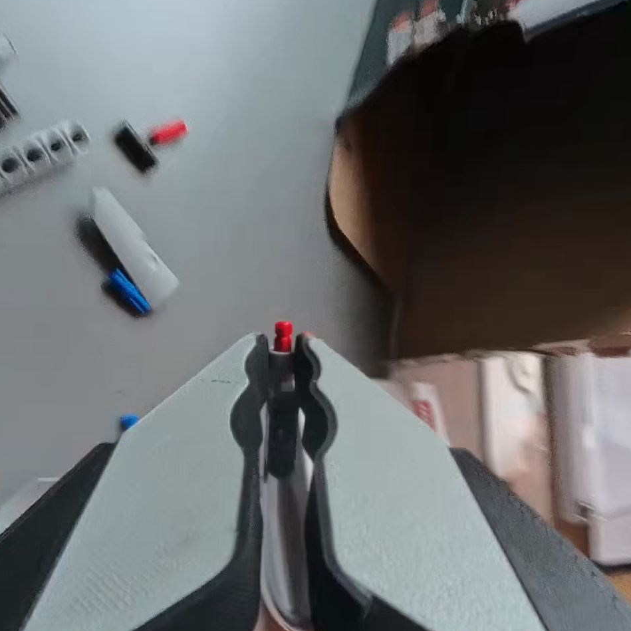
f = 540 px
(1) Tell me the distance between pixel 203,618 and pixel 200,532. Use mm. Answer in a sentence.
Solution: The Euclidean distance from pixel 203,618 to pixel 200,532 measures 13mm.
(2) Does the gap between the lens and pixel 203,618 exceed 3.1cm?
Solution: Yes
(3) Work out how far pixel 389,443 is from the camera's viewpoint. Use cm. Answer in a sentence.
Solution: Relative to the camera, pixel 389,443 sits at a depth of 9.5cm.
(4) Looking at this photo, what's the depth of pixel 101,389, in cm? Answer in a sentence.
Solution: Pixel 101,389 appears at a camera distance of 16.4cm.
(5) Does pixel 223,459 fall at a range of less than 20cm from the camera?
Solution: Yes
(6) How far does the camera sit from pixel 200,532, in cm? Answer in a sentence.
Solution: Relative to the camera, pixel 200,532 sits at a depth of 7.3cm.
